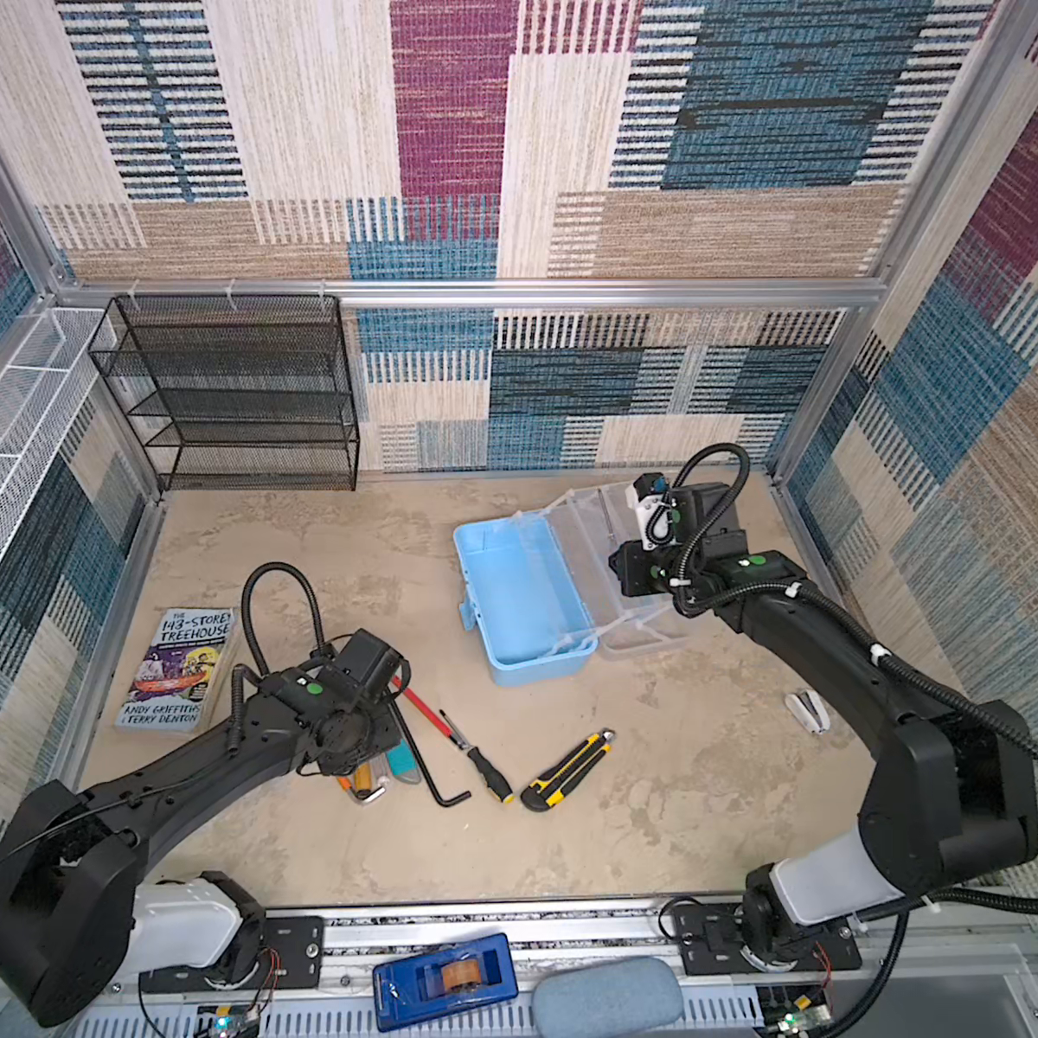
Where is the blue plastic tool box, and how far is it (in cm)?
(525, 607), 105.0 cm
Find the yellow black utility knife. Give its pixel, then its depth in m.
(549, 787), 0.856 m
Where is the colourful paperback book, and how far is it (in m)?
(179, 673), 0.949 m
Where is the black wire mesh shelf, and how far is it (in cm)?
(269, 407), 116.2 cm
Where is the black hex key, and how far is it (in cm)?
(443, 800), 85.7 cm
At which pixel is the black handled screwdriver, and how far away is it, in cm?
(497, 784), 85.2 cm
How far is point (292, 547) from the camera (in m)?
1.14
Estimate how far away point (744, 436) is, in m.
1.22
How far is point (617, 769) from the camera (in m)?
0.89
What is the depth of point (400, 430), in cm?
119.9
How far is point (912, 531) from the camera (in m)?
0.93
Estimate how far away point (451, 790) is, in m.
0.87
